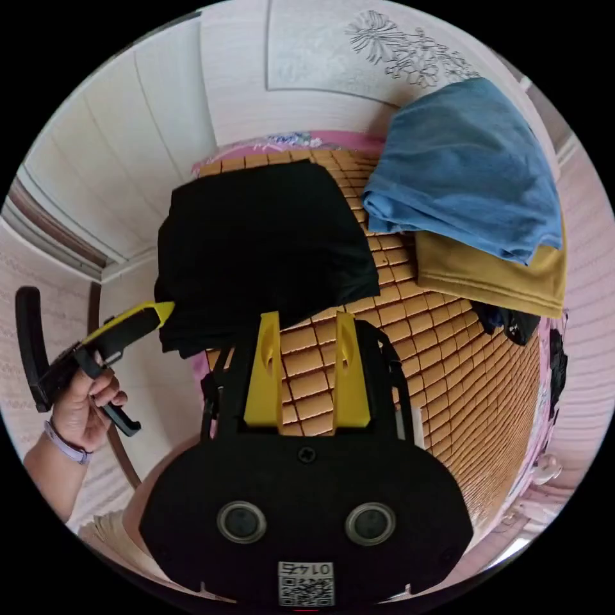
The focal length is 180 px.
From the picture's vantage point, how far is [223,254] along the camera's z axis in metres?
0.201

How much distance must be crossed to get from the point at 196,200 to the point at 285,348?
258mm

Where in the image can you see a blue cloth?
(467,166)

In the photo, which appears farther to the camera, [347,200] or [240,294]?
[347,200]

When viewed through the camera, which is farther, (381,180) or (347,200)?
(347,200)

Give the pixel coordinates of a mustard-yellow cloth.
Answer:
[493, 275]

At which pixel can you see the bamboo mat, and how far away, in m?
(410, 358), 0.218 m

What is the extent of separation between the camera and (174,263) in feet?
0.631

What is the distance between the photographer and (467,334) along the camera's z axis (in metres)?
0.239

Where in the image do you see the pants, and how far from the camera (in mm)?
[262, 243], 208 mm

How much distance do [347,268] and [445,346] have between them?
0.196 meters

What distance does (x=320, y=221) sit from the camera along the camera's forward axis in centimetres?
22.2

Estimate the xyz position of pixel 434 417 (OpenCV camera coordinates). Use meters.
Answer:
(0.187, 0.154, 0.203)

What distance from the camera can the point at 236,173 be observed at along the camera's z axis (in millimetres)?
227

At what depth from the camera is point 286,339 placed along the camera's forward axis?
207 mm

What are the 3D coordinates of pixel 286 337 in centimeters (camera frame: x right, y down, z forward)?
(-2.7, 2.8, 20.7)

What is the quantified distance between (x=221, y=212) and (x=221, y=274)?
0.096m

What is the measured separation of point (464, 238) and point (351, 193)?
197 mm

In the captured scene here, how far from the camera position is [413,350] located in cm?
22.1

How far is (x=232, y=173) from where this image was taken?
0.228 metres
